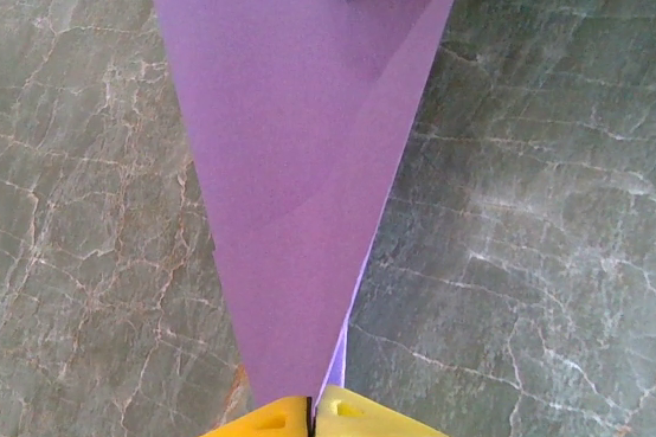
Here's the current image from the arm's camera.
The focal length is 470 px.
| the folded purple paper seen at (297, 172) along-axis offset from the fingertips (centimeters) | 5.1 |
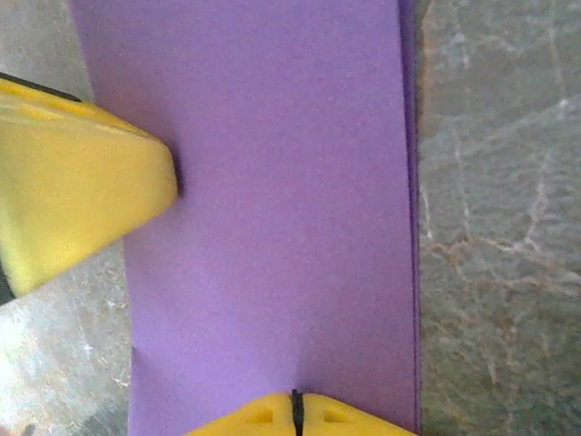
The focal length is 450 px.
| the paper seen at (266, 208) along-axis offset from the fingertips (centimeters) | 1.3 |
